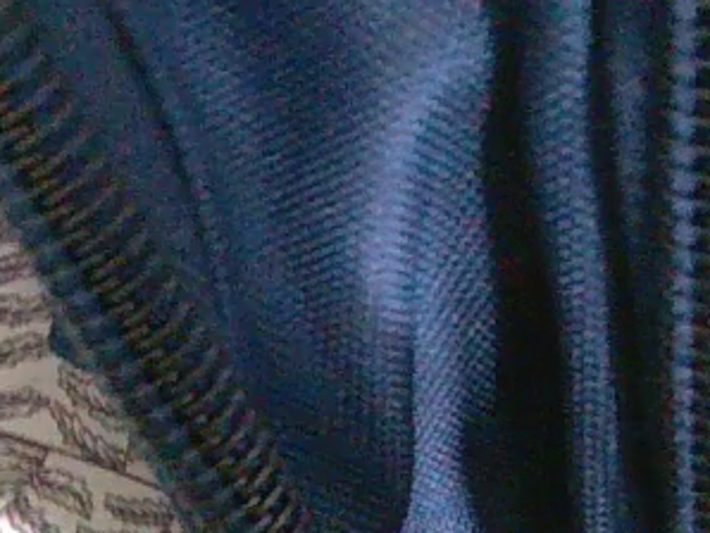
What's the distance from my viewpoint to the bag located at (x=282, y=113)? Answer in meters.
0.079 metres
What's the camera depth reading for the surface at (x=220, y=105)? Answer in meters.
0.079 metres
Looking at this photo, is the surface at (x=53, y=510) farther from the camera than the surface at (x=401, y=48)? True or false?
true
